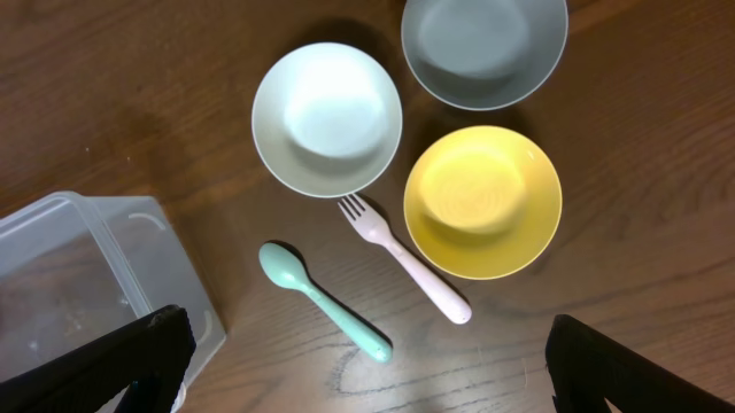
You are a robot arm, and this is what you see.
What's the range from the camera to the grey bowl near column 484, row 45, in millimetres? Roughly is fine. Leave out the unit.
314
Say whether the yellow bowl near column 484, row 188 is left of the gripper. (Y/N)
N
Teleop check — nudging the hand 300 mm forward, would it still be short of the white plastic fork? (Y/N)
N
To get my fingers lined up with the white bowl near column 327, row 115, which way and how far do I move sideways, in millimetres? Roughly is fine. Leave out the unit. Use signs: + is right.
-34
